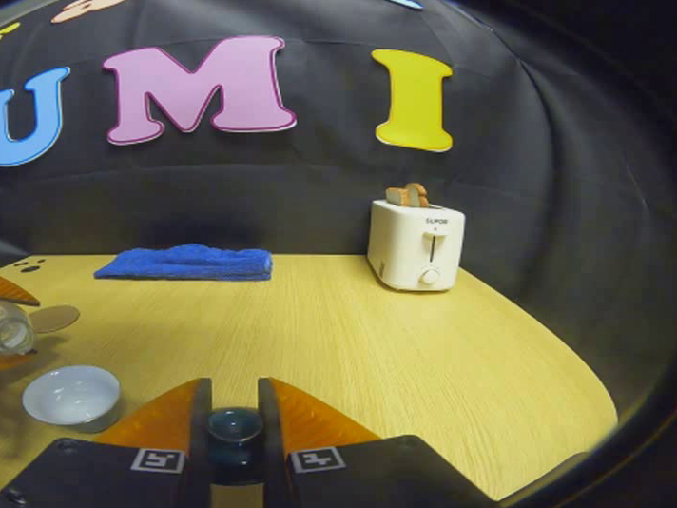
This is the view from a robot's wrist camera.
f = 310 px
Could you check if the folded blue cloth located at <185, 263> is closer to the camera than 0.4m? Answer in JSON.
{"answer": false}
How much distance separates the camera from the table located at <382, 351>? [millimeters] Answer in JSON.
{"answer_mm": 347}
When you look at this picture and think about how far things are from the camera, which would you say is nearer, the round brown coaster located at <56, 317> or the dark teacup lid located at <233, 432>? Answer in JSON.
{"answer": "dark teacup lid"}
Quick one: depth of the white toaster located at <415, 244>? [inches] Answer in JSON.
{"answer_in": 19.4}
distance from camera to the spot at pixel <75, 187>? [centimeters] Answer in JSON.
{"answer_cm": 49.8}
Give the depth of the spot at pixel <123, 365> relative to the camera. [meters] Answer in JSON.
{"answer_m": 0.255}
